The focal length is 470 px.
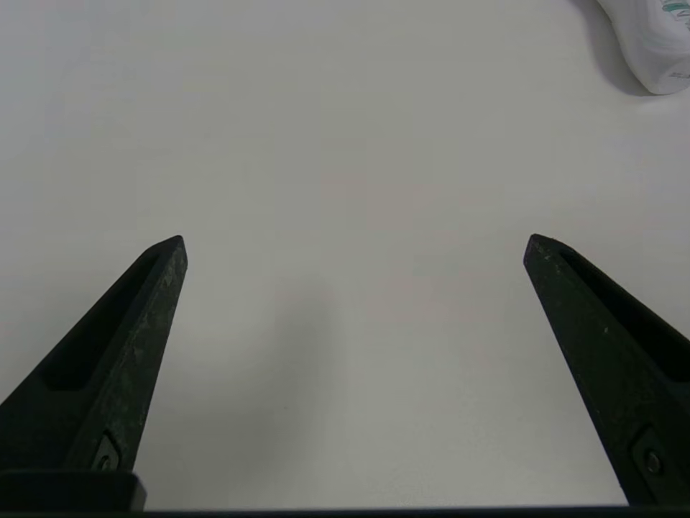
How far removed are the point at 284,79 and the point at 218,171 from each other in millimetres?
88

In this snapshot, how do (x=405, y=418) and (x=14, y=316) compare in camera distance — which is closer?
(x=405, y=418)

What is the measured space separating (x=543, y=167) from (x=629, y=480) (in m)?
0.244

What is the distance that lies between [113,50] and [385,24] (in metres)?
0.209

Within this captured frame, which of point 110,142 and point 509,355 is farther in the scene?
point 110,142

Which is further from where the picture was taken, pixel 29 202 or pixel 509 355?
pixel 29 202

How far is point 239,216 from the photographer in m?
0.285

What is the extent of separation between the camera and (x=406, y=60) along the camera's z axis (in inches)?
13.21

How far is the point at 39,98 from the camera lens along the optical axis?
0.327 metres

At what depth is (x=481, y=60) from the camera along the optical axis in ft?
1.097

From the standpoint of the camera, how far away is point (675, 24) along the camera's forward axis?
0.964 ft

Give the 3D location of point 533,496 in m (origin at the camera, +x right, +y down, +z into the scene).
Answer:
(0.090, 0.113, 0.223)

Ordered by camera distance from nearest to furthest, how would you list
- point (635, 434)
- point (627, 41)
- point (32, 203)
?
point (635, 434)
point (32, 203)
point (627, 41)

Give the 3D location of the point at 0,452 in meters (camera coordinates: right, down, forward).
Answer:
(-0.048, 0.027, 0.061)

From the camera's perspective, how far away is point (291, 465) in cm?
22.8

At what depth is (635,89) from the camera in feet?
1.057

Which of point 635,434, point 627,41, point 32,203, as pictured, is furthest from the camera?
point 627,41

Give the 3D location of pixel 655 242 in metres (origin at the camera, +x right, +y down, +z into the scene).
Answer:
(0.179, -0.010, 0.276)

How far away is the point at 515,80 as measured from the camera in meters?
0.326

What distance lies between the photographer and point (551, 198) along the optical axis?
288 mm

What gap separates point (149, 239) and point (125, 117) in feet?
0.336

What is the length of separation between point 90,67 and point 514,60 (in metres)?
0.312

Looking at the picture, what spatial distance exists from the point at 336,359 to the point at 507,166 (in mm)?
162
